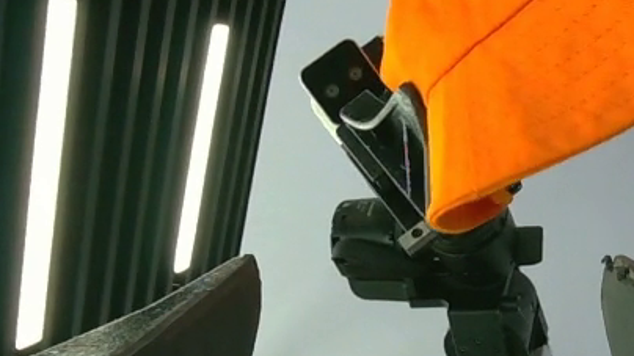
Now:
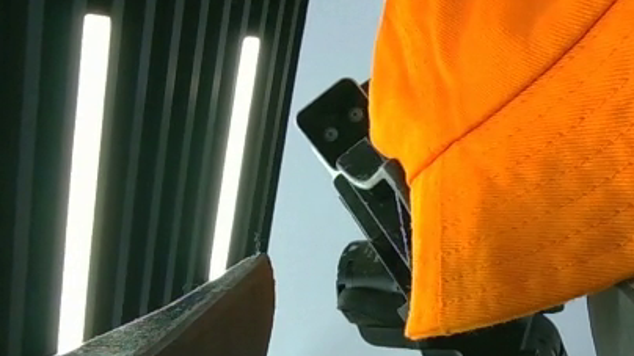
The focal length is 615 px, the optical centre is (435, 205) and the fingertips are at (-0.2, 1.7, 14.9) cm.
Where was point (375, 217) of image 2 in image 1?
[377, 158]
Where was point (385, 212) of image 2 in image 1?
[386, 154]
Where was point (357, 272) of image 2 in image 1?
[350, 225]
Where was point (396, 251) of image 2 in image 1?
[397, 187]
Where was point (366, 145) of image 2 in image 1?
[368, 94]
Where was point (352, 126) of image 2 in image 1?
[352, 84]
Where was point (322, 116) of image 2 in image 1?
[324, 73]
